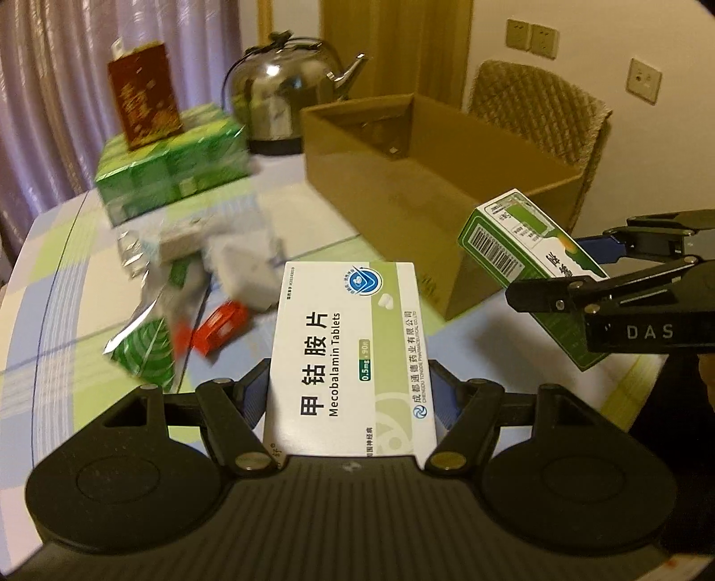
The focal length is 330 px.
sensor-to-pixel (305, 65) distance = 53.0 cm
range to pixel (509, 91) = 71.3 cm
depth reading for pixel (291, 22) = 69.4 cm
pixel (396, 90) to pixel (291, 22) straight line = 36.1 cm
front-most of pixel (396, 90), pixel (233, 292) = pixel (233, 292)
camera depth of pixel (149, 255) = 32.1 cm
